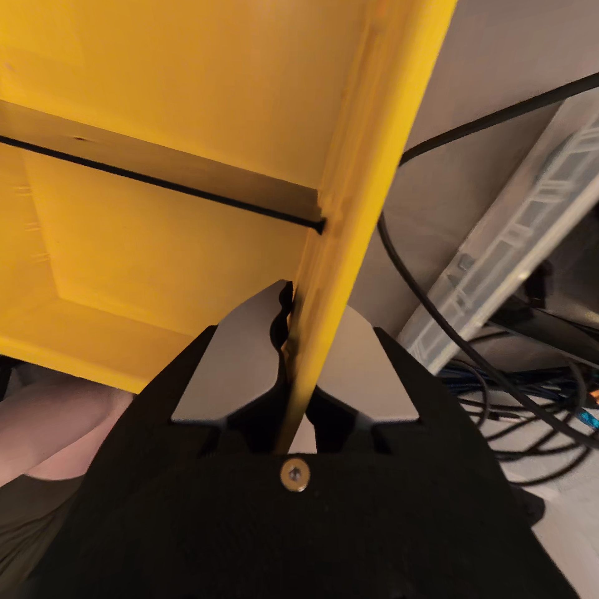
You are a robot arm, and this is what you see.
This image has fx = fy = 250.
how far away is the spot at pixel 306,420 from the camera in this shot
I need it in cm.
35.2 centimeters
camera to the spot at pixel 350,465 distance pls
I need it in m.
0.052 meters
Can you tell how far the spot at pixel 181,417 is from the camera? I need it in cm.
6.5 centimeters
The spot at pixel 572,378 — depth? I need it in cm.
21.4 centimeters
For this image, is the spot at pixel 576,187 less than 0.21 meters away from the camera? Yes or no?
Yes
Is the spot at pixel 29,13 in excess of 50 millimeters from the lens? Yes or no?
Yes
